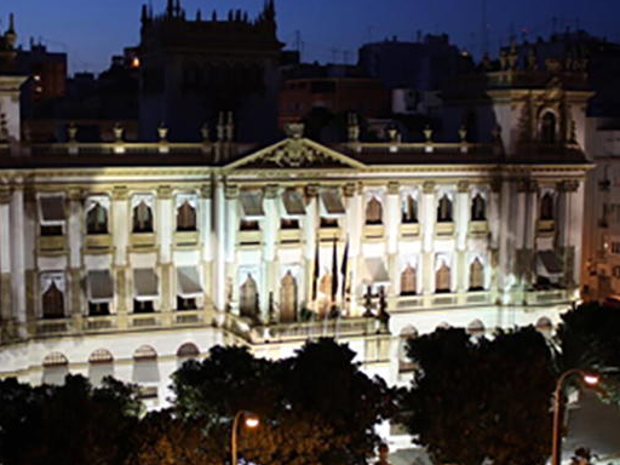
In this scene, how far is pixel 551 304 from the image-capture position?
218 feet

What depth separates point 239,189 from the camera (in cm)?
5773

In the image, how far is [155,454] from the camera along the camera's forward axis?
37.2 metres

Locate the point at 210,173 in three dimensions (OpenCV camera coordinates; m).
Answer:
(-5.53, -3.25, 58.15)

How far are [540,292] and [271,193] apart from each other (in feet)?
62.3

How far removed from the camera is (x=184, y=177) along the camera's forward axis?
57.6m

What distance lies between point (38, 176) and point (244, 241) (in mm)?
11862

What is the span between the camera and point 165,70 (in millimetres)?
63645

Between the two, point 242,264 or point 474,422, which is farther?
point 242,264

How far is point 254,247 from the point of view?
193ft

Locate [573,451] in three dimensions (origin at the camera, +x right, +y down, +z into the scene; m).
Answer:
(13.73, 11.42, 55.81)

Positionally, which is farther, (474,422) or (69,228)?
(69,228)

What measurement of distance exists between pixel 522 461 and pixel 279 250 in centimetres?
2046

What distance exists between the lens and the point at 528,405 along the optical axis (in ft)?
145

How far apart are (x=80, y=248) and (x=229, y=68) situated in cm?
1646

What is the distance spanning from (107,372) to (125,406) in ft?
47.5

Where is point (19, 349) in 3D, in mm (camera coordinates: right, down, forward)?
(-14915, 6014, 53537)

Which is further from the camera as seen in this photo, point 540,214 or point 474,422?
point 540,214

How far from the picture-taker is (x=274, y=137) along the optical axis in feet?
223

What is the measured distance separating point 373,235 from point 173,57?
1615cm

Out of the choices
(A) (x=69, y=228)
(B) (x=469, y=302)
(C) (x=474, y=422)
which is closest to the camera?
(C) (x=474, y=422)

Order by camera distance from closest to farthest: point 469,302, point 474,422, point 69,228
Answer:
point 474,422 → point 69,228 → point 469,302

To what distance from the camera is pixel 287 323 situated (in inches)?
2256
